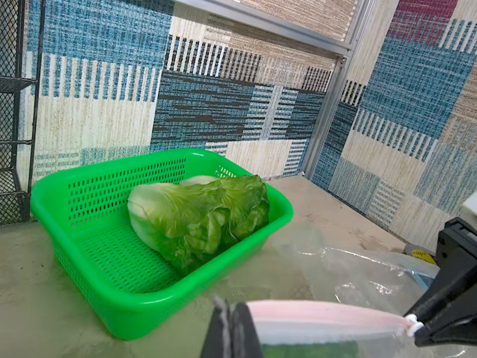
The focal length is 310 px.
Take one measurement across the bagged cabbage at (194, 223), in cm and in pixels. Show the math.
Actual span ≈ 21.8 cm
Edges: (135, 233), (268, 213)
Span in the image = sqrt((268 - 135)^2 + (233 - 213)^2) = 134 px
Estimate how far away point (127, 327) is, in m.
0.335
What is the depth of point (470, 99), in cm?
67.9
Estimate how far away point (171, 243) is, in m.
0.438
